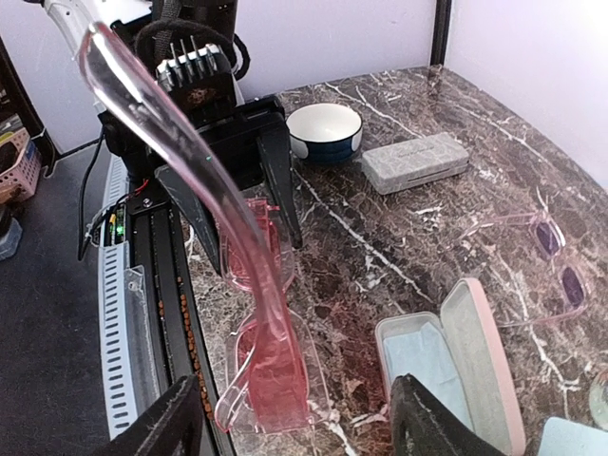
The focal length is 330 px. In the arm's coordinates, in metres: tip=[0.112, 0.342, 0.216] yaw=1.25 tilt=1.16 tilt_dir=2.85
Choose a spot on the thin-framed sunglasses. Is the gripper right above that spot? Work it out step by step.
Thin-framed sunglasses: at (573, 283)
Going straight down, the gripper lands at: (310, 439)
Offset right in the picture ≈ 0.350 m
Offset up in the picture ≈ 0.131 m
Picture right, in the arm's axes = (cos(yaw), sin(yaw)) = (cos(1.25), sin(1.25)) = (0.315, 0.949)
Picture up, in the arm's axes = (-sin(yaw), cos(yaw)) = (-0.949, 0.315)
Move = offset right × picture right + offset up × picture up = 0.350 × (0.315, 0.949) + 0.131 × (-0.949, 0.315) = (-0.014, 0.373) m
Goal = tip + move = (0.112, 0.342) + (-0.014, 0.373) = (0.098, 0.715) m
Length of the move = √((-0.014)² + 0.373²) = 0.373 m
Lined up (within 0.02 m)? 0.373 ≥ 0.02, so no
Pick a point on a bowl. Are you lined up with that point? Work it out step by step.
Bowl: at (325, 128)
Going straight down, the gripper lands at: (310, 439)
Offset right in the picture ≈ 0.032 m
Offset up in the picture ≈ 0.375 m
Picture right, in the arm's axes = (cos(yaw), sin(yaw)) = (cos(1.25), sin(1.25)) = (0.315, 0.949)
Picture up, in the arm's axes = (-sin(yaw), cos(yaw)) = (-0.949, 0.315)
Move = offset right × picture right + offset up × picture up = 0.032 × (0.315, 0.949) + 0.375 × (-0.949, 0.315) = (-0.346, 0.148) m
Goal = tip + move = (0.112, 0.342) + (-0.346, 0.148) = (-0.234, 0.490) m
Length of the move = √((-0.346)² + 0.148²) = 0.376 m
Lined up (within 0.02 m)? 0.376 ≥ 0.02, so no
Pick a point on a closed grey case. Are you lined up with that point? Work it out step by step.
Closed grey case: at (416, 161)
Going straight down, the gripper lands at: (310, 439)
Offset right in the picture ≈ 0.157 m
Offset up in the picture ≈ 0.328 m
Picture right, in the arm's axes = (cos(yaw), sin(yaw)) = (cos(1.25), sin(1.25)) = (0.315, 0.949)
Picture up, in the arm's axes = (-sin(yaw), cos(yaw)) = (-0.949, 0.315)
Move = offset right × picture right + offset up × picture up = 0.157 × (0.315, 0.949) + 0.328 × (-0.949, 0.315) = (-0.262, 0.252) m
Goal = tip + move = (0.112, 0.342) + (-0.262, 0.252) = (-0.150, 0.594) m
Length of the move = √((-0.262)² + 0.252²) = 0.364 m
Lined up (within 0.02 m)? 0.364 ≥ 0.02, so no
